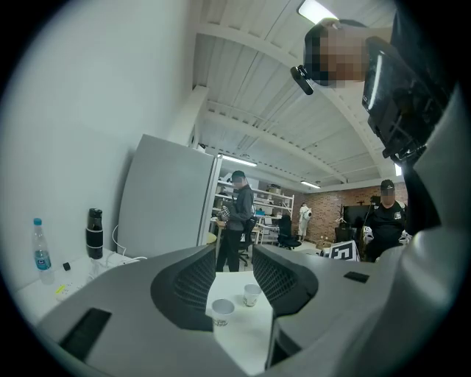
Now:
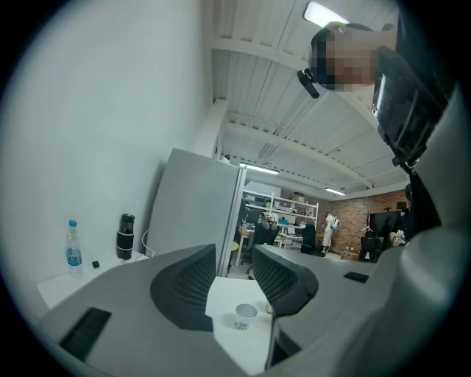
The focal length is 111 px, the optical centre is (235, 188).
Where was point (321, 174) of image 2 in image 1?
[298, 167]
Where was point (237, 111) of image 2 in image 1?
[217, 100]
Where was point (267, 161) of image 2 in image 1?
[245, 153]
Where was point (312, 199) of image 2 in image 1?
[288, 192]
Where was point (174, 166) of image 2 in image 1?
[144, 154]
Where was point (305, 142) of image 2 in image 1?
[284, 136]
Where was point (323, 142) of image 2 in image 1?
[301, 137]
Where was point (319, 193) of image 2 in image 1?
[294, 185]
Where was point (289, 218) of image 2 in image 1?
[266, 209]
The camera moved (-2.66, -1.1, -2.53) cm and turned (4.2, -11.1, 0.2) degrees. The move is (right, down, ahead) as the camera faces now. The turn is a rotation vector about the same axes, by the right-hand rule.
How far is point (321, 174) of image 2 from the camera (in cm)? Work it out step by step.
Match in image 1: (298, 167)
Lens distortion: too large to triangulate
Depth by eye ≈ 340.2 cm
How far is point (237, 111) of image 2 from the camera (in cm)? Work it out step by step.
Match in image 1: (217, 100)
Lens distortion: too large to triangulate
Depth by eye ≈ 189.9 cm
